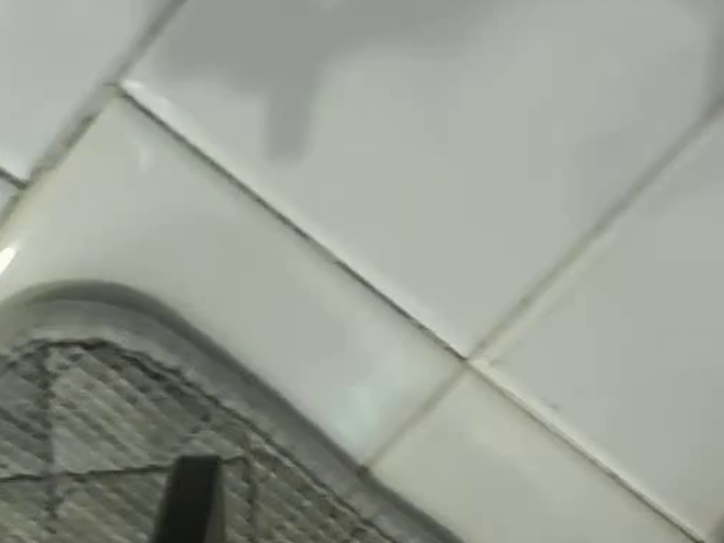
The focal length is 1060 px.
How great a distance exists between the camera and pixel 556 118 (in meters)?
0.248

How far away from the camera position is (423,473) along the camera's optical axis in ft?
0.926

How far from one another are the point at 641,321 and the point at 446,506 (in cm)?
7.2

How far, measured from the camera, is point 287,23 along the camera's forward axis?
228 mm

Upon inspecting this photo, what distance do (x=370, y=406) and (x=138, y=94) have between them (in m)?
0.098

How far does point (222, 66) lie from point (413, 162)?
0.049m

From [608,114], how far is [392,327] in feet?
0.233

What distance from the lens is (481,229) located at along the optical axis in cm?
25.6

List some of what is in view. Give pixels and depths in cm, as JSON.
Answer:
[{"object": "white-tiled bench", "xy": [585, 164], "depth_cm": 25.4}]

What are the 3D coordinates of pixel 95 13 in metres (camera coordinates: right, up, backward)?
(-0.055, 0.053, -0.219)

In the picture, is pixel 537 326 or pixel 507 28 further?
pixel 537 326

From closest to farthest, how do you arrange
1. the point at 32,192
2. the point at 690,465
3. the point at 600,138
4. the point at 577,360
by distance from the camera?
the point at 32,192, the point at 600,138, the point at 577,360, the point at 690,465

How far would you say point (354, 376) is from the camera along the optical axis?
0.873ft

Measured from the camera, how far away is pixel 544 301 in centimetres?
26.7

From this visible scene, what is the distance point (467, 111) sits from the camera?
0.798 feet

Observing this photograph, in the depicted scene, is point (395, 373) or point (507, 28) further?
point (395, 373)

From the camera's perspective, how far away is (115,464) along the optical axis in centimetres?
26.1

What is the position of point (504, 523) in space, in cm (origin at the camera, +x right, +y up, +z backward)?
(4.0, -7.1, -29.5)
